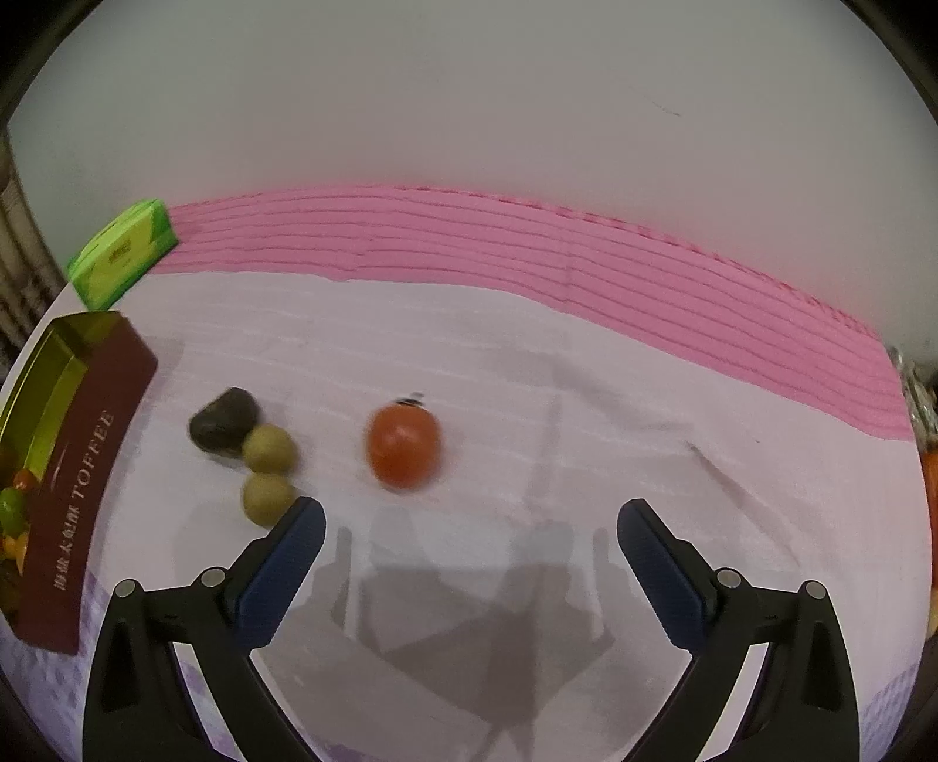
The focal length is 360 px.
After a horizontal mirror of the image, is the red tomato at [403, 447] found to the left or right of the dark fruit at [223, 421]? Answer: Left
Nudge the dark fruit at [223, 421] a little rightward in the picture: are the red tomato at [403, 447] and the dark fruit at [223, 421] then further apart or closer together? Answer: Closer together
